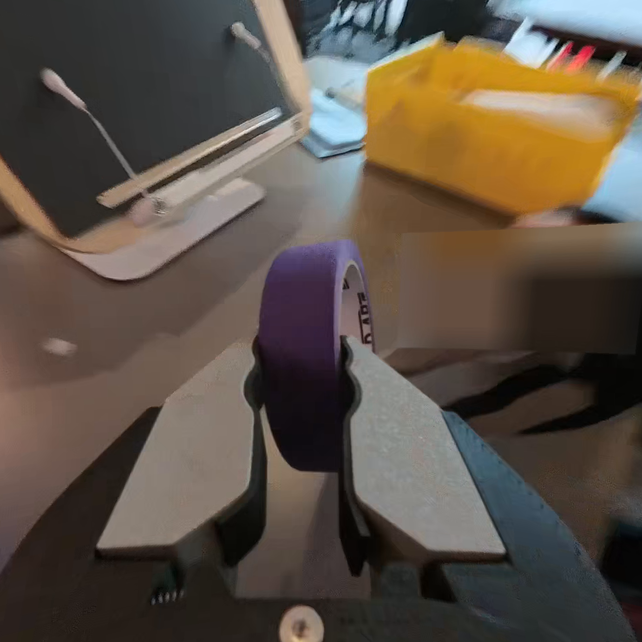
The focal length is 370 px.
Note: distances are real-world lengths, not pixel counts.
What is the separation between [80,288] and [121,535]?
364 mm

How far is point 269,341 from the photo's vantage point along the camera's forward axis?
0.12 m

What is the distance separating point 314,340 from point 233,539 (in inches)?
2.45

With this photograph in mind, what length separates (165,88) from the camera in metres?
0.32

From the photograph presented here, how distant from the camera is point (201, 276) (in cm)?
37.8

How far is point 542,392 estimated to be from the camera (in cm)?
19.5

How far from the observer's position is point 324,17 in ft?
8.87

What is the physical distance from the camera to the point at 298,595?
0.19m

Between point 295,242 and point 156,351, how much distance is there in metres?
0.20

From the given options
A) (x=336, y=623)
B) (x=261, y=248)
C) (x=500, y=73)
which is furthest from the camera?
(x=500, y=73)

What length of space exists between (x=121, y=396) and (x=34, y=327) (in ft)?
0.39

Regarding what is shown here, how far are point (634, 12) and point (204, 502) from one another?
7.205ft

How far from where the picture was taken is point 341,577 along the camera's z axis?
0.20 meters

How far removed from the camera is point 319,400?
0.381 ft

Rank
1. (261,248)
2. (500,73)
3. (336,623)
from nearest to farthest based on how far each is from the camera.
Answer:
1. (336,623)
2. (261,248)
3. (500,73)

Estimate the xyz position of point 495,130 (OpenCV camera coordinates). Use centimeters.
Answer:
(18.5, -19.9, 44.3)

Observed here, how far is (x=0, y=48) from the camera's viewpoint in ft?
0.77

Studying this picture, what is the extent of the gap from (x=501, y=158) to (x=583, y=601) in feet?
1.60

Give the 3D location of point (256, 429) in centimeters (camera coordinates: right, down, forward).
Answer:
(-1.6, 2.6, 8.5)

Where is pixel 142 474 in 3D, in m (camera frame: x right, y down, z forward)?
(-0.037, 0.032, 0.071)

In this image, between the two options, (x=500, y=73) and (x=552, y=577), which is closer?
(x=552, y=577)

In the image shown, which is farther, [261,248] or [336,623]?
[261,248]

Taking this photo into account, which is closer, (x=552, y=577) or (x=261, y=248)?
(x=552, y=577)
